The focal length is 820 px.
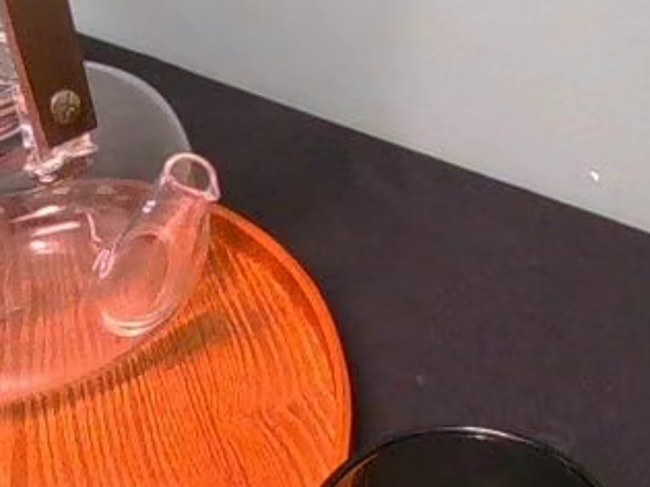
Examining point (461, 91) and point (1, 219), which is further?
point (461, 91)

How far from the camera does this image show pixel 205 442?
26.5 cm

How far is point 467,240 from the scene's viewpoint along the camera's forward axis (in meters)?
0.362

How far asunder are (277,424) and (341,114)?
0.245m

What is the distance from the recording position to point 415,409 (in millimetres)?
273

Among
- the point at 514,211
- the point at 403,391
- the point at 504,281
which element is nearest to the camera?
the point at 403,391

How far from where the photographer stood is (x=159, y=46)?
0.572 metres

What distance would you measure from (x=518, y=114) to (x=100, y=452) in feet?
0.793

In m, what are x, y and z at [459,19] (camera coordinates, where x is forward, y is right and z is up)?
(0.390, 0.064, 0.106)

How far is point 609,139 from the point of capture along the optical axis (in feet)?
1.173

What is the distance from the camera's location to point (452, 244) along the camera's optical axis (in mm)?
360

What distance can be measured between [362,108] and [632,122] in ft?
0.525

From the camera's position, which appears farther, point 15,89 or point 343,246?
point 343,246

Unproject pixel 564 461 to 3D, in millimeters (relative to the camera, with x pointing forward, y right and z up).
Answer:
(175, 54, -49)

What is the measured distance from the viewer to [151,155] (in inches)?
11.12

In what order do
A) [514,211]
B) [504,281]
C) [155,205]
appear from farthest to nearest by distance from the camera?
[514,211]
[504,281]
[155,205]

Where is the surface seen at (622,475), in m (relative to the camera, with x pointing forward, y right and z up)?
(0.240, 0.093, -0.073)

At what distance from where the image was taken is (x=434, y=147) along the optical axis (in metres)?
0.432

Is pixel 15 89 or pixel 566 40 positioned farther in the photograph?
pixel 566 40

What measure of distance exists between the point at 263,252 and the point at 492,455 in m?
0.176

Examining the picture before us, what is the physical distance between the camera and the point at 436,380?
0.933 feet
